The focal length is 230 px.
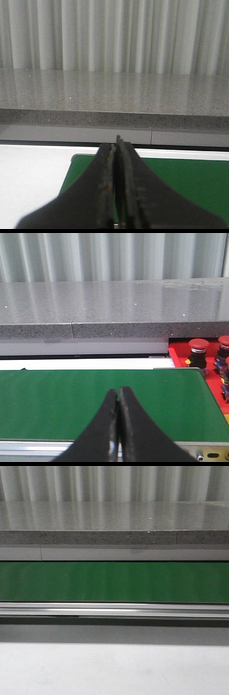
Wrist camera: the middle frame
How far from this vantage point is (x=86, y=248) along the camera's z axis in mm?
1039

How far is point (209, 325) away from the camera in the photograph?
0.507 m

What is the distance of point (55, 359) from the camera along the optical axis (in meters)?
0.594

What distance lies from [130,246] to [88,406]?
90.3 cm

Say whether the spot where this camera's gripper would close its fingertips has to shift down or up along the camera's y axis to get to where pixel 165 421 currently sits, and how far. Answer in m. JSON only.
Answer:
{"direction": "down", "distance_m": 0.057}

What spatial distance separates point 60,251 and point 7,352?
0.631 metres

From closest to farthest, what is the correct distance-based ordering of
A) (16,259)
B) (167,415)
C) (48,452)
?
1. (48,452)
2. (167,415)
3. (16,259)

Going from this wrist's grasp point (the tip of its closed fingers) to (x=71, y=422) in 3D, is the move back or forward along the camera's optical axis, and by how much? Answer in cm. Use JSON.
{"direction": "forward", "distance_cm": 16.4}

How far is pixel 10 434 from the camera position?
0.270 m

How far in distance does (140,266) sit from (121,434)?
1063 millimetres

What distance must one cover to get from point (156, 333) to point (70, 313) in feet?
0.761

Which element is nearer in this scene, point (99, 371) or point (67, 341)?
point (99, 371)

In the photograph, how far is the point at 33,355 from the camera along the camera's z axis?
1.956 feet

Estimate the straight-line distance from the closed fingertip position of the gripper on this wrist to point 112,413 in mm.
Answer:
30

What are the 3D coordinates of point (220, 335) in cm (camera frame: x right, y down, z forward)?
(23.4, -2.7, 51.4)

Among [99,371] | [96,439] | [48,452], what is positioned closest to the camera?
[96,439]

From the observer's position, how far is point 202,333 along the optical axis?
51.7 centimetres

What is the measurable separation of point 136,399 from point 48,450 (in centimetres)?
19.7

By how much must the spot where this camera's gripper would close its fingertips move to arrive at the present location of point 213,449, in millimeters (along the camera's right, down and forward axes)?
(97, 74, 121)

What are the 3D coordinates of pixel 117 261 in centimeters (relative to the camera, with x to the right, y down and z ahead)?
(1.2, -38.9, 105.7)

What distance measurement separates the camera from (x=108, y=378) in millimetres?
362

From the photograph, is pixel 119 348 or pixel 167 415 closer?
pixel 167 415

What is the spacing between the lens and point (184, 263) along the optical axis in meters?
1.043

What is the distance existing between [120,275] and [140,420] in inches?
41.79

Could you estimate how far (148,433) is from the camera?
0.075m

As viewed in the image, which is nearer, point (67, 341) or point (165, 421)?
point (165, 421)

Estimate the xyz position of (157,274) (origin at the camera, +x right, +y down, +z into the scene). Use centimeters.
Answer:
(19.8, -33.6, 107.2)
